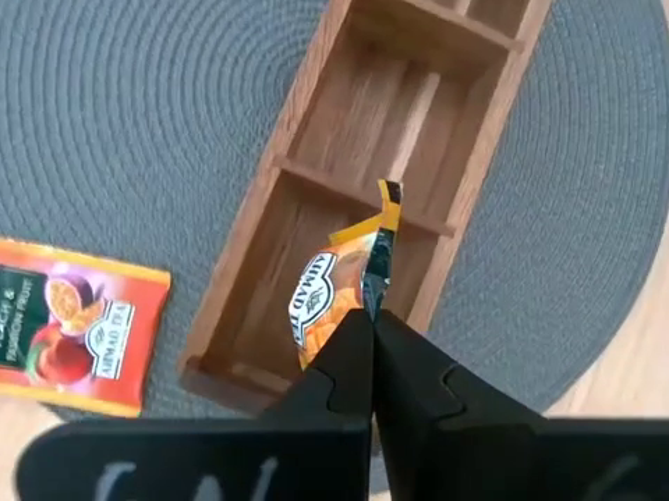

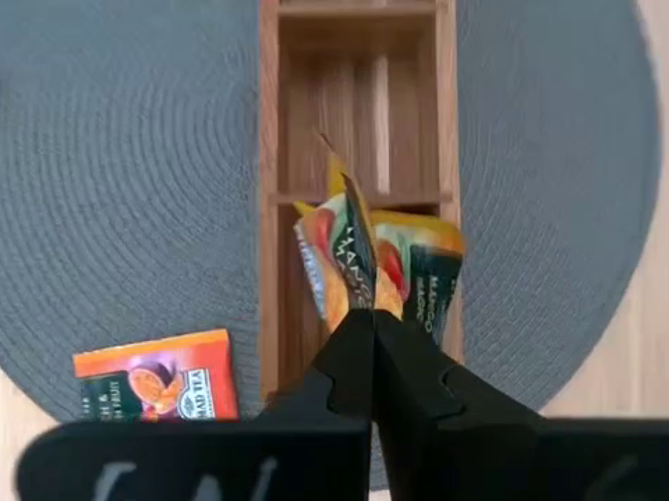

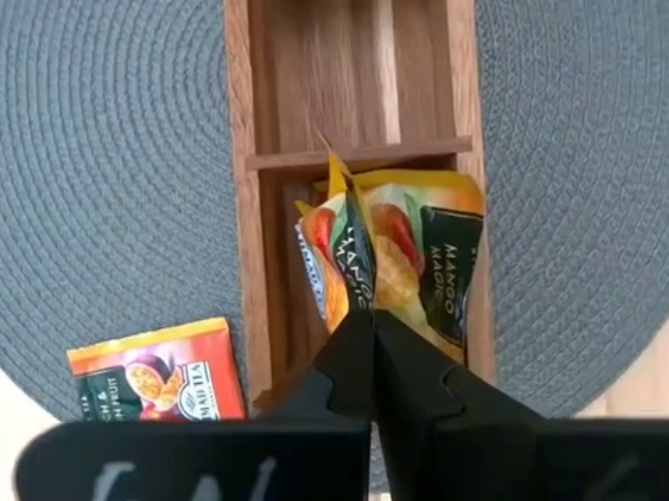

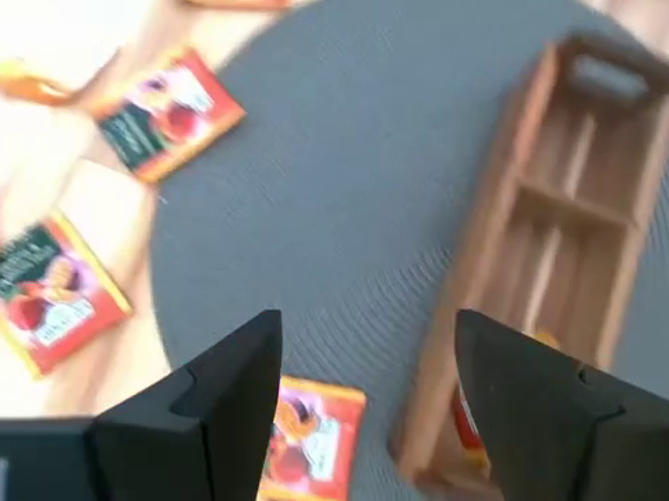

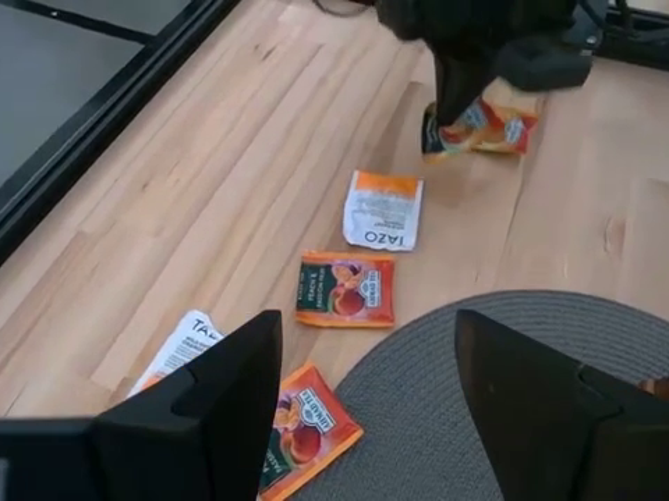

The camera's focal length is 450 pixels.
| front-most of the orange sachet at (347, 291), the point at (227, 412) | the point at (227, 412) |
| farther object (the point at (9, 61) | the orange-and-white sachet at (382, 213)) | the point at (9, 61) |
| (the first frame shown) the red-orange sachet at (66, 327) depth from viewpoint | 19.1 centimeters |
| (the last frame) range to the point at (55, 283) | 36.9 centimeters |
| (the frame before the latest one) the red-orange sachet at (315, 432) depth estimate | 25.0 centimeters |
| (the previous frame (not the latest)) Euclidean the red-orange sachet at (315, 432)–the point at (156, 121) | 20.5 centimeters |
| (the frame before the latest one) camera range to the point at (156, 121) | 27.2 centimeters |
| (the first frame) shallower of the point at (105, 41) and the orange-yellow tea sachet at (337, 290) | the orange-yellow tea sachet at (337, 290) |
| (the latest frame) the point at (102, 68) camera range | 184.0 centimeters |
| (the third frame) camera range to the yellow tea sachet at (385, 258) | 12.8 centimeters |
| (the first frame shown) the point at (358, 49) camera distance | 20.5 centimeters |
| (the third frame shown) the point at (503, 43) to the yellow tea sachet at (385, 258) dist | 11.6 centimeters |
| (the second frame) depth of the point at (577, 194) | 22.5 centimeters |
